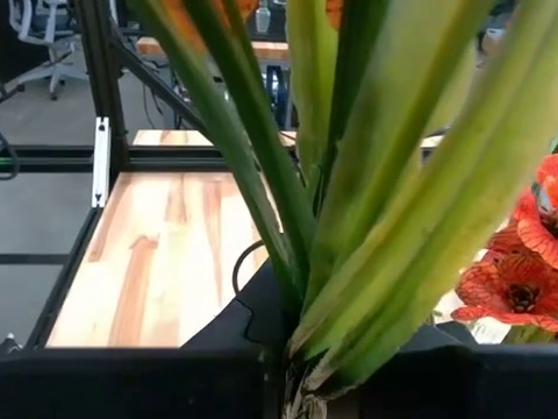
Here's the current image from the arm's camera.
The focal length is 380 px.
the surface at x=123, y=307 distance to camera: 0.441 m.
estimated depth of the surface at x=272, y=291: 0.078 m.
distance between the surface at x=123, y=307 and the surface at x=349, y=319: 0.432 m.
the surface at x=272, y=291 to the surface at x=176, y=187 straight line: 0.612 m.
depth at the surface at x=166, y=296: 0.461 m.
depth reading for the surface at x=349, y=319: 0.068 m.
